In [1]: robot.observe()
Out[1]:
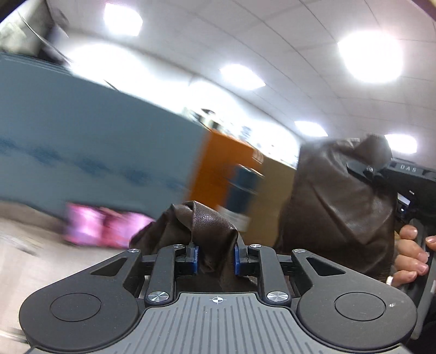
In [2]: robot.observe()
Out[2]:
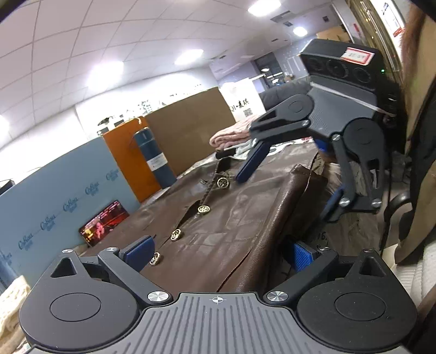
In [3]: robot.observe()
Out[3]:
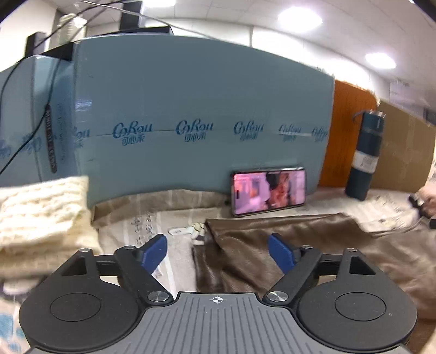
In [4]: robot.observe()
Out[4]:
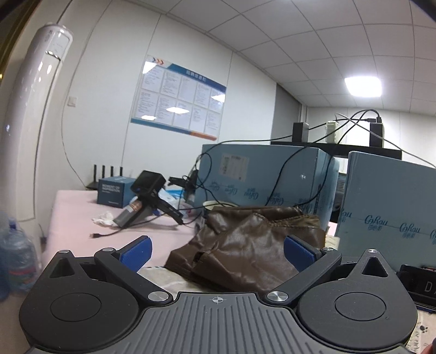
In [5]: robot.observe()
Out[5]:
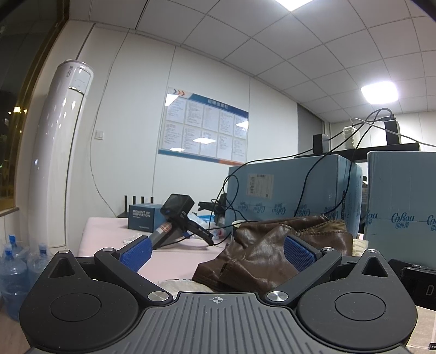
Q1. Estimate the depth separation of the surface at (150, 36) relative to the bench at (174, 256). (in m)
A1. 1.38

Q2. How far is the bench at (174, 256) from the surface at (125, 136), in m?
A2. 1.72

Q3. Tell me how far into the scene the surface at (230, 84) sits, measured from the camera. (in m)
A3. 2.54

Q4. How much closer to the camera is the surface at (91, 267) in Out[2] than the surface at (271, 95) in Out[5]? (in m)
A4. 2.92

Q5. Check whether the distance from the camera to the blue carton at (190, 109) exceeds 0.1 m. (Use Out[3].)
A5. yes

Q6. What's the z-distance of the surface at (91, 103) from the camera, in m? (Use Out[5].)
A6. 1.61

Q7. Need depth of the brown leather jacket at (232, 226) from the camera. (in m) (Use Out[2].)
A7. 0.25

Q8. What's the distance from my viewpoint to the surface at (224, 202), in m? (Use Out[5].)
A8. 0.81

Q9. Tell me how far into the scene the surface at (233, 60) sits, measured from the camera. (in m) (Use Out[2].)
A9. 4.76

